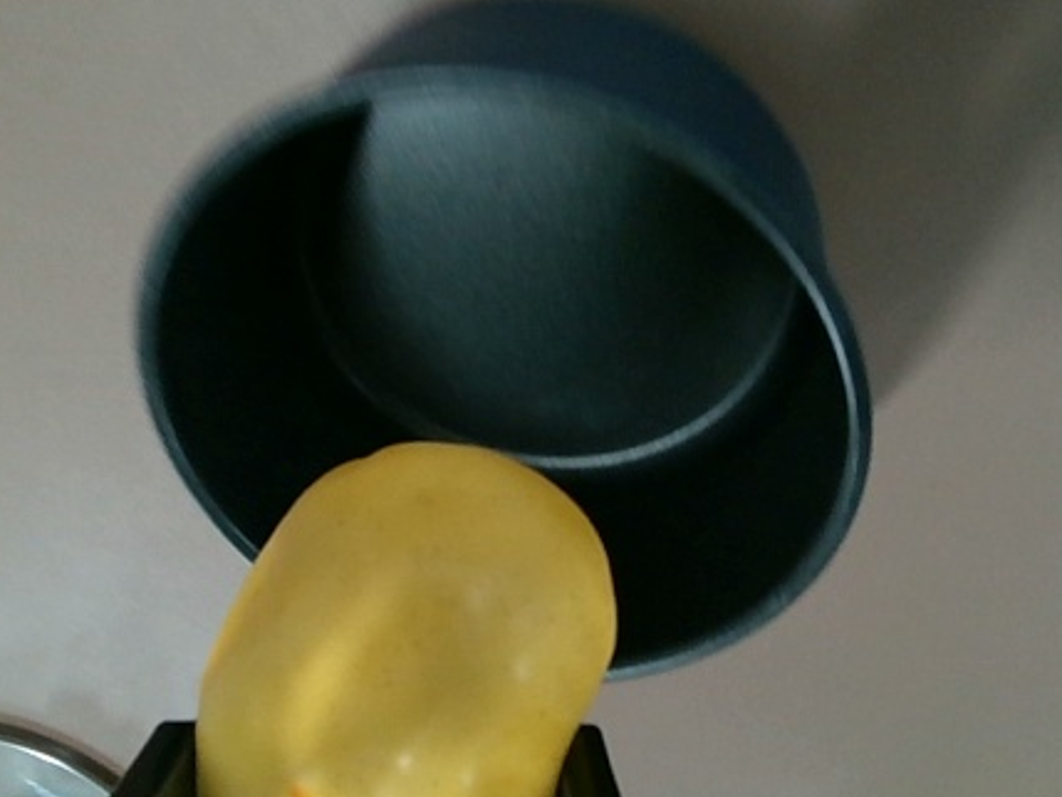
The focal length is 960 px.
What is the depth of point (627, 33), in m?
0.222
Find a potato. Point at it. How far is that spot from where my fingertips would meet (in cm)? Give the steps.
Where the fingertips would meet: at (383, 770), depth ≈ 16.4 cm
Potato: at (404, 704), depth ≈ 13.5 cm
Forward = object depth - fingertip depth = 13.5 - 16.4 = -2.9 cm
Right of the fingertips ≈ 0.5 cm
Down from the fingertips ≈ -2.0 cm
Straight-line distance = sqrt(forward^2 + right^2 + down^2) = sqrt((-2.9)^2 + 0.5^2 + (-2.0)^2) = 3.6 cm
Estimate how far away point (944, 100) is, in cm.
23.1
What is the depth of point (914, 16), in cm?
22.2
